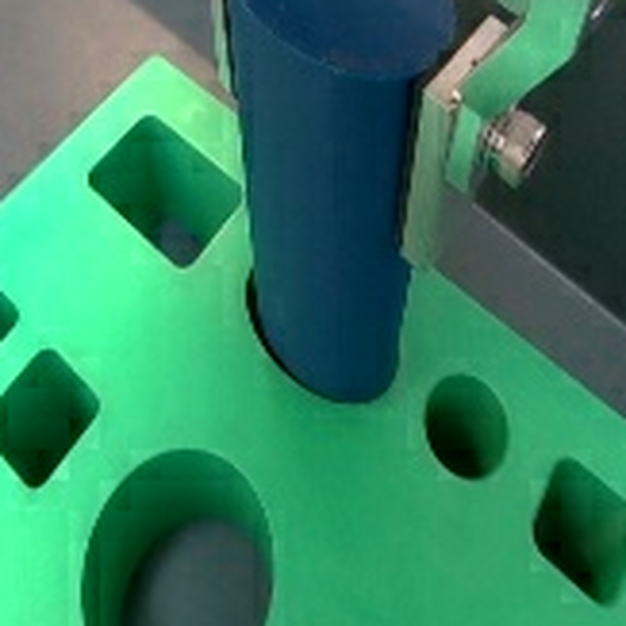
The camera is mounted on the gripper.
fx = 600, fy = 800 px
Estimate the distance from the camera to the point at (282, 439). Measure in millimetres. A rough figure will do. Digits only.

180

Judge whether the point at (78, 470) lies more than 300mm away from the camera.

no

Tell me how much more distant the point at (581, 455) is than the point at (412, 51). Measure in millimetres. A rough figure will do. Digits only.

70

